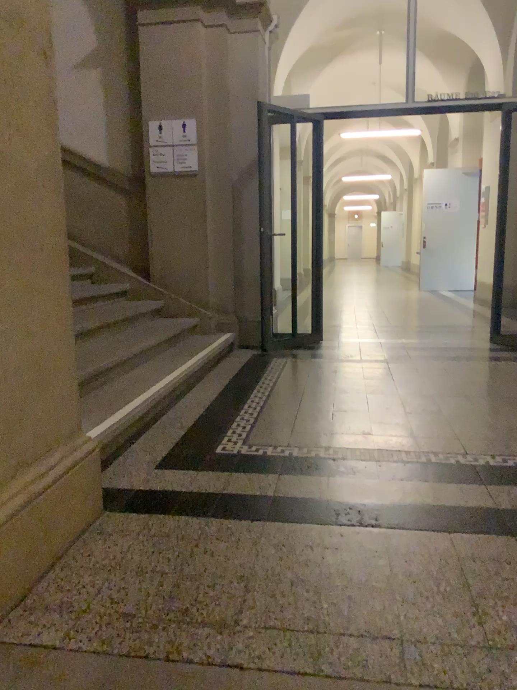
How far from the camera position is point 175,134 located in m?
4.98

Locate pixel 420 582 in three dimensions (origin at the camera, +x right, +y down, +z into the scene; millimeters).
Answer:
(446, 670, 1564)

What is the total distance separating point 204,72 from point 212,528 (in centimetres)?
419

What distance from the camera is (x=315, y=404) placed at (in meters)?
3.34

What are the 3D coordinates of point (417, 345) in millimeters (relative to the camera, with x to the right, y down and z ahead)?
(1366, 65, 4875)

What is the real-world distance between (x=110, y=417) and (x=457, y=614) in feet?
5.59

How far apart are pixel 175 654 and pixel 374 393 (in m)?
2.44

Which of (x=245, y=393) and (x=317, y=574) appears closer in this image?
(x=317, y=574)

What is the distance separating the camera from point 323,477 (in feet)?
7.54

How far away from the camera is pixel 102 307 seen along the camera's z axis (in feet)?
14.3

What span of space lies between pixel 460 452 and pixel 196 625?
61.0 inches

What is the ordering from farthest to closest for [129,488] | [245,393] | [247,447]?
[245,393]
[247,447]
[129,488]

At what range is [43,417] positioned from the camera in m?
1.70

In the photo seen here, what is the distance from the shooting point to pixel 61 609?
4.84ft

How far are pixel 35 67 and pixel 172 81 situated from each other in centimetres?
356

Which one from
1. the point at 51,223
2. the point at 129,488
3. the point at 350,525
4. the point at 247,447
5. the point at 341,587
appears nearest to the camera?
the point at 341,587

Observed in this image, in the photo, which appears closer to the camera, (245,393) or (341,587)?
(341,587)

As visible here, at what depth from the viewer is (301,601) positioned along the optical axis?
4.89 ft

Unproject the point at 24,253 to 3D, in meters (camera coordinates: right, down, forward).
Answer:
(-0.65, -0.24, 1.60)

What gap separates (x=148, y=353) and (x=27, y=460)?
2.40m

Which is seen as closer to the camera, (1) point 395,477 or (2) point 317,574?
(2) point 317,574

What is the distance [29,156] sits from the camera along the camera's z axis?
1.60 m

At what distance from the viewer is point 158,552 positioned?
1.75 meters
